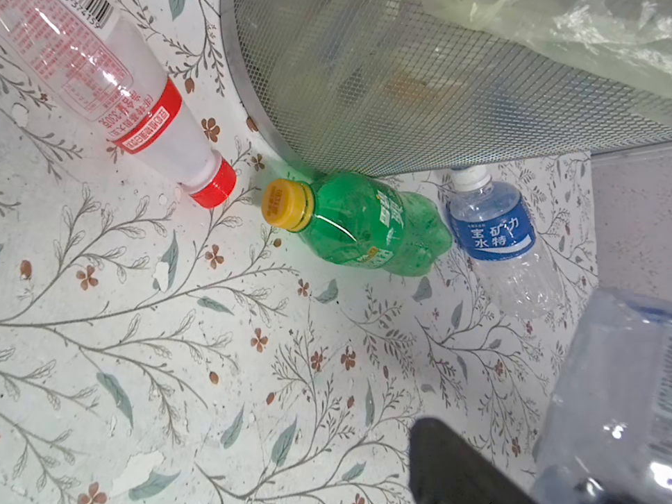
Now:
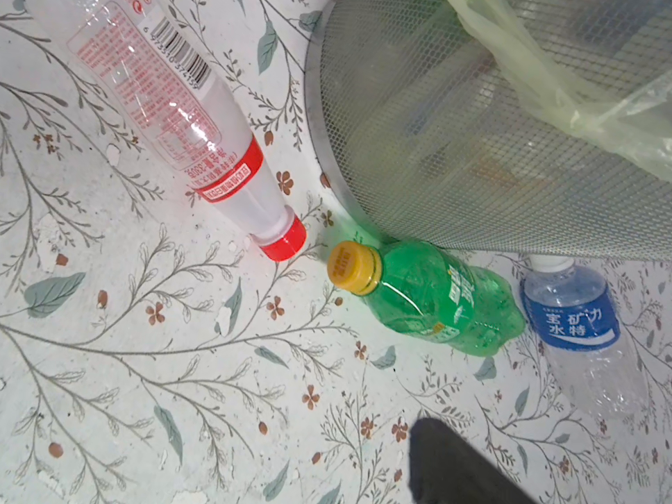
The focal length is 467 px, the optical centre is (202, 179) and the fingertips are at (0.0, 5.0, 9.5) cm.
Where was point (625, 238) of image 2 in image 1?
[531, 133]
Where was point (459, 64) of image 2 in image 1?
out of view
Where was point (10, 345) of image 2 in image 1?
out of view
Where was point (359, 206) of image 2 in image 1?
[287, 146]
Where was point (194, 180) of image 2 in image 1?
[111, 130]
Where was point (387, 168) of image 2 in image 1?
[308, 100]
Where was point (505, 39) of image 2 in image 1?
out of view
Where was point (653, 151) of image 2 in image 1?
[546, 32]
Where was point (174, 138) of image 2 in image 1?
[81, 85]
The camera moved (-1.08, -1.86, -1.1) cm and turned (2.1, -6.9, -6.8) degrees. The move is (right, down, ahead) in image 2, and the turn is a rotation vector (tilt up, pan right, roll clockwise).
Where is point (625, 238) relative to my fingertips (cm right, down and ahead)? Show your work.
Same point in image 1: (531, 133)
Lens distortion: small, but non-square pixels can throw off triangulation
Depth ~ 21.6 cm
Right of the camera ~ 19.8 cm
Down from the camera ~ 2.6 cm
From the fingertips = (right, down, depth) - fingertips = (19.8, 2.6, 21.6) - (0.0, 5.0, 9.5) = (19.8, -2.4, 12.1) cm
Is that point where the fingertips would close? no
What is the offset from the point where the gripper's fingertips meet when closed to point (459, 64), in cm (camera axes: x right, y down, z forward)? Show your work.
Same point in image 1: out of view, so can't triangulate
Depth ~ 23.6 cm
Right of the camera ~ 13.1 cm
Down from the camera ~ -5.5 cm
From the fingertips = (right, down, depth) - fingertips = (13.1, -5.5, 23.6) - (0.0, 5.0, 9.5) = (13.1, -10.5, 14.1) cm
Is that point where the fingertips would close? no
